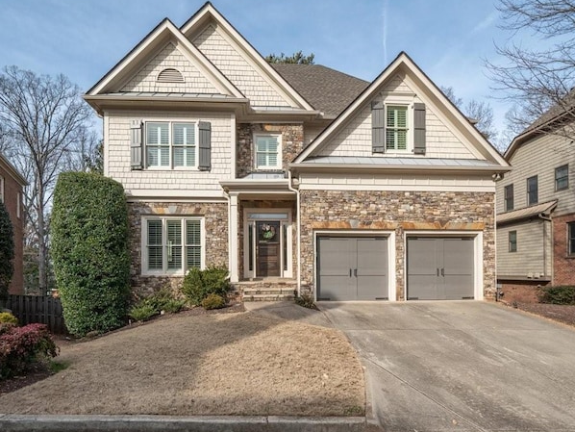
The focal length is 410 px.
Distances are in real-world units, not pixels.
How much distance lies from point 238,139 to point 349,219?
16.0 feet

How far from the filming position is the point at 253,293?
39.8 feet

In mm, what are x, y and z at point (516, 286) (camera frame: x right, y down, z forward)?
(11851, 3625, 20980)

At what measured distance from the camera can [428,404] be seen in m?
5.44

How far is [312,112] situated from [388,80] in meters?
2.69

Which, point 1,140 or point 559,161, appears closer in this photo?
point 559,161

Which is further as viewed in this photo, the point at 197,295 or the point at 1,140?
the point at 1,140

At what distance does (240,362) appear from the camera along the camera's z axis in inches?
258

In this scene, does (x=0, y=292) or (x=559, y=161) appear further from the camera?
(x=559, y=161)

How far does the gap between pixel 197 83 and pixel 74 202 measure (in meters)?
5.39

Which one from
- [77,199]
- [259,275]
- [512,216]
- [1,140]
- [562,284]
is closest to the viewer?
[77,199]

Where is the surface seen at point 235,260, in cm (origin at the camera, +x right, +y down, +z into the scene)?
(-164, 138, 1282)

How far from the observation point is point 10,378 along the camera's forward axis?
20.1ft

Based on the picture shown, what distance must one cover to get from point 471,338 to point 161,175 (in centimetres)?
982

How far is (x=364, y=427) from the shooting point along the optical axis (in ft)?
15.5

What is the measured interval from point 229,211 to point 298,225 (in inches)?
96.4

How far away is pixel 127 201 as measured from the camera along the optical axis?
12.7m

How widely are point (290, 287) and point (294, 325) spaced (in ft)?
11.9

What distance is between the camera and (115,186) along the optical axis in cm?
1189

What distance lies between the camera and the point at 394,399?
5539 millimetres

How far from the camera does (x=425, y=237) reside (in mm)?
12525

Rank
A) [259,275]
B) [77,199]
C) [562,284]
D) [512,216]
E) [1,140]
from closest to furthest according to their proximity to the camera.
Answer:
[77,199]
[259,275]
[562,284]
[512,216]
[1,140]

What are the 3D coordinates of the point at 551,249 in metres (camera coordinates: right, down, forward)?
(12.24, 1.56, 18.82)
